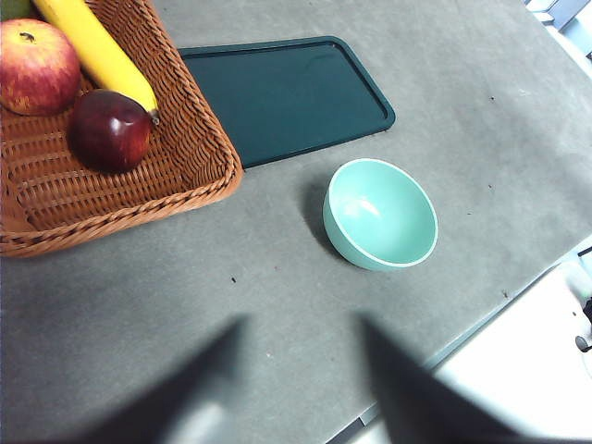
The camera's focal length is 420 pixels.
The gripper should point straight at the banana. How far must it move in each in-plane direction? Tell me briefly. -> Approximately 174 mm left and 73 mm up.
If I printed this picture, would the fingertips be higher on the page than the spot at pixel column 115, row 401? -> Yes.
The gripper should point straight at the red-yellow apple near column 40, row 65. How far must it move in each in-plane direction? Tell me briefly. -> Approximately 202 mm left and 71 mm up.
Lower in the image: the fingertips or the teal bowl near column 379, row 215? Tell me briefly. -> In the image, the fingertips appear lower than the teal bowl near column 379, row 215.
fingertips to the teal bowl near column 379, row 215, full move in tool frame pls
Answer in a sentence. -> The gripper should go 85 mm right, 85 mm down and 336 mm forward.
